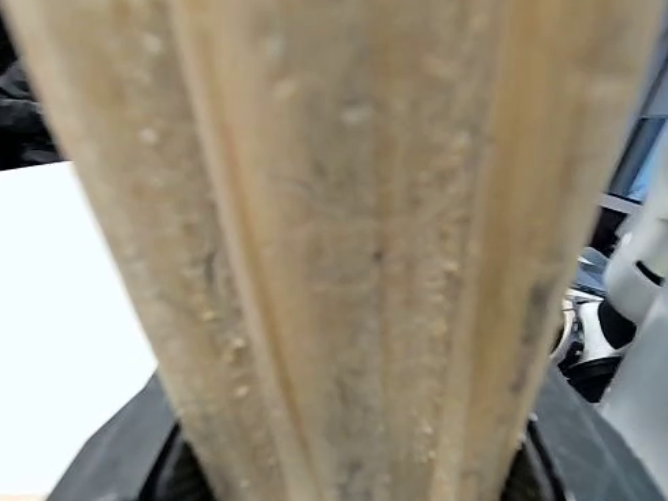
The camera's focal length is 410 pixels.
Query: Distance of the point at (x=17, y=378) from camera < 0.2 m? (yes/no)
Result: No.
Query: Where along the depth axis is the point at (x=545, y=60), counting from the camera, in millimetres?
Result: 46 mm.
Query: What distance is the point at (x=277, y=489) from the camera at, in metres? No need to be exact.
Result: 0.06 m.
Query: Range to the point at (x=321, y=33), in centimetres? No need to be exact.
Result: 5 cm.
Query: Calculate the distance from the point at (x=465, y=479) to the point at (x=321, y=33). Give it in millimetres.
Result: 60 mm.
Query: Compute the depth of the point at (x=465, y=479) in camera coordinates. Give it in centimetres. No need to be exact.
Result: 6 cm.
